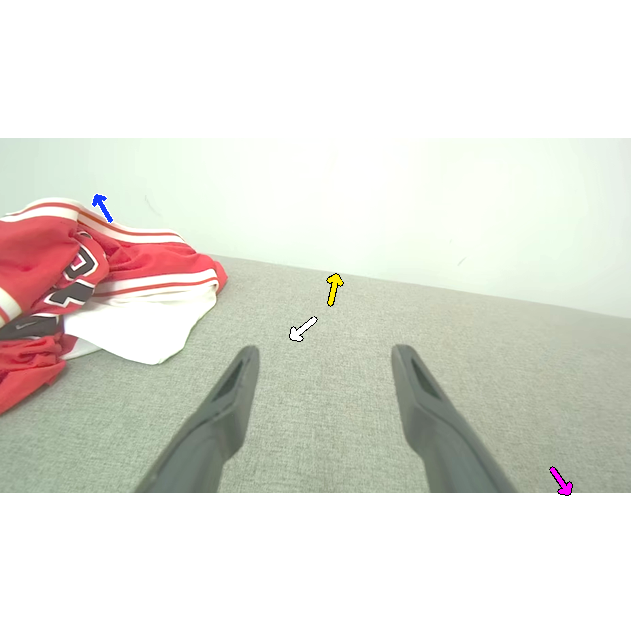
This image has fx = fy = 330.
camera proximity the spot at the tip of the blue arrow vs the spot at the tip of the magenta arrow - The spot at the tip of the magenta arrow
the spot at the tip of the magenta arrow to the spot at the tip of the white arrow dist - 9.3 inches
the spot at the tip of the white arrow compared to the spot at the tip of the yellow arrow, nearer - The spot at the tip of the white arrow
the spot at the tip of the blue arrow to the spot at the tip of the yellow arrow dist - 19.2 inches
